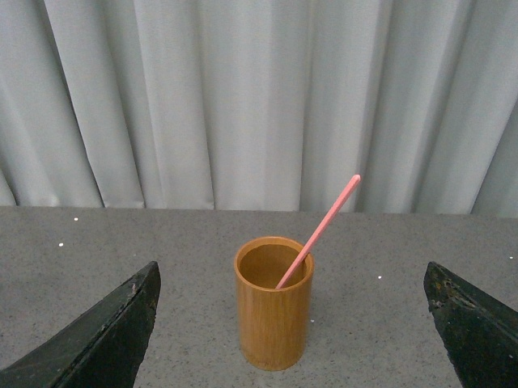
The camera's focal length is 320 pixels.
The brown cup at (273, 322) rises 12.6 centimetres from the table.
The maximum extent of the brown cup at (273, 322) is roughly 14.8 centimetres.
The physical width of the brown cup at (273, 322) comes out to 7.4 centimetres.
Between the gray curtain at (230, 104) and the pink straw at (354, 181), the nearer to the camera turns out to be the pink straw.
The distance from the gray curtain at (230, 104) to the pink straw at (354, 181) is 32.4 centimetres.
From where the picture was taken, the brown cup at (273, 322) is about 31.7 centimetres away.
